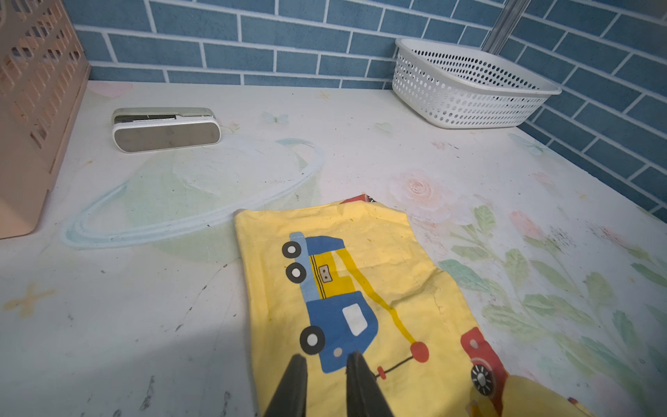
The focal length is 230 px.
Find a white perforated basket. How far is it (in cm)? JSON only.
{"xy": [462, 86], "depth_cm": 39.3}
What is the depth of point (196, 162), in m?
0.269
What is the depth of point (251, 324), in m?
0.167
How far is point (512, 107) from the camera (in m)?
0.469
